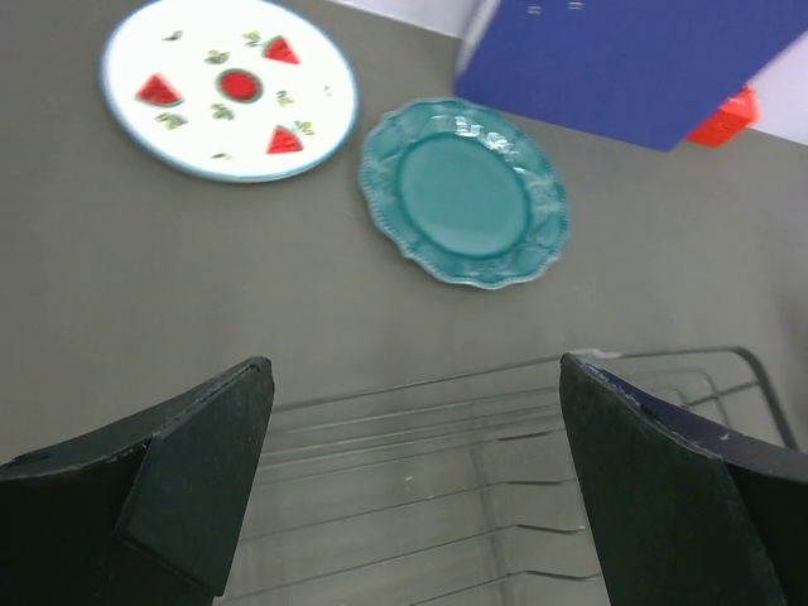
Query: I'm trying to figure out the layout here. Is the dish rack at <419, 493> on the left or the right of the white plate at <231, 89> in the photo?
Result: right
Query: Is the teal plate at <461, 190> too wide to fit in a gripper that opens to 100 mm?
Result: yes
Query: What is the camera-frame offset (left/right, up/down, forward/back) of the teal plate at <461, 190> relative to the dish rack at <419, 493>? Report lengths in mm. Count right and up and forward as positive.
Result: 41, 247, 107
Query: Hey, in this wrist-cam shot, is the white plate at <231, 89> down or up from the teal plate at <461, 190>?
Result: up
